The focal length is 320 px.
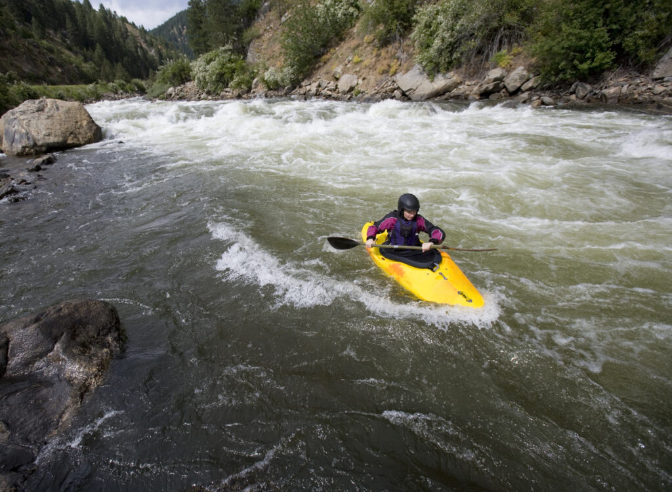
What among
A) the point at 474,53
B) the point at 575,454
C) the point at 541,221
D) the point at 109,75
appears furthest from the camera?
the point at 109,75

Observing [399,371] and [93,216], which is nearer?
[399,371]

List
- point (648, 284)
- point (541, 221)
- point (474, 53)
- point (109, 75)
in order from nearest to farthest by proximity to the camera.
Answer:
point (648, 284), point (541, 221), point (474, 53), point (109, 75)

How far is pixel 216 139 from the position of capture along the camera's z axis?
10469 millimetres

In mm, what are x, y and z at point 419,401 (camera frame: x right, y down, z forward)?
(650, 1206, 2449)

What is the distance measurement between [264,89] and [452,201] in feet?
71.6

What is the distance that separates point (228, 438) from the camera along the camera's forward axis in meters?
2.21

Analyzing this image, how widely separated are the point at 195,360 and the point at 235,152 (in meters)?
7.28

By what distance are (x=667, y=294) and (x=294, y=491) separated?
412 cm

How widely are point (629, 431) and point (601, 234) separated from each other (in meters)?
3.12

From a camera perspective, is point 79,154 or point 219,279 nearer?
point 219,279

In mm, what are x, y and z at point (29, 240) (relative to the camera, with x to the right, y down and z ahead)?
(-4840, -88, 4973)

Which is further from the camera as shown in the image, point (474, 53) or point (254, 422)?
point (474, 53)

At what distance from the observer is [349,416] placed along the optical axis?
7.67 ft

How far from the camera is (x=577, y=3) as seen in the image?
10289 mm

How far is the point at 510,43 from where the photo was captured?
13008 millimetres

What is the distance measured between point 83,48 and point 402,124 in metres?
72.5

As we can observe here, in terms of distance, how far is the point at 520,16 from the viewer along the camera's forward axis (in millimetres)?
12664

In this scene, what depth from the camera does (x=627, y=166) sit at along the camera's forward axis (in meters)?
6.41

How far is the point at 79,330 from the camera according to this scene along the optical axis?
2754 mm

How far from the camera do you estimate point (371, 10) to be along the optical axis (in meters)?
17.3

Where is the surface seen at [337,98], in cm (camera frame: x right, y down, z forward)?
(9, -842, 1794)

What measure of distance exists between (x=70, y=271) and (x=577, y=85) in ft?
49.0
